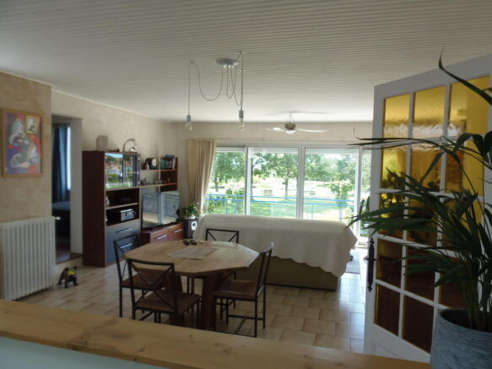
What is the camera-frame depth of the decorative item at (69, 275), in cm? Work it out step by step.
Opposite edges: (66, 266), (66, 287)
Physical size across the view ~ 27.1 cm
Size in the image = 287 - 266 = 21 px
Focal length ~ 340 px
Depth = focal length * physical size / size in the image = 340 * 27.1 / 21 = 438.8 cm
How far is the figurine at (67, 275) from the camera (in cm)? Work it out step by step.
Opposite edges: (66, 266), (66, 287)
Physical size across the view ~ 26.9 cm
Size in the image = 287 - 266 = 21 px
Depth = focal length * physical size / size in the image = 340 * 26.9 / 21 = 435.5 cm
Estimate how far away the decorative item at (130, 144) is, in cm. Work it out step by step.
Opposite edges: (122, 146), (136, 146)
Physical size across the view ~ 25.4 cm
Size in the image = 136 - 122 = 14 px
Depth = focal length * physical size / size in the image = 340 * 25.4 / 14 = 616.9 cm
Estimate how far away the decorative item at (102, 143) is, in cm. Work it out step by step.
Opposite edges: (101, 134), (101, 151)
Physical size across the view ~ 25.1 cm
Size in the image = 151 - 134 = 17 px
Depth = focal length * physical size / size in the image = 340 * 25.1 / 17 = 502.0 cm
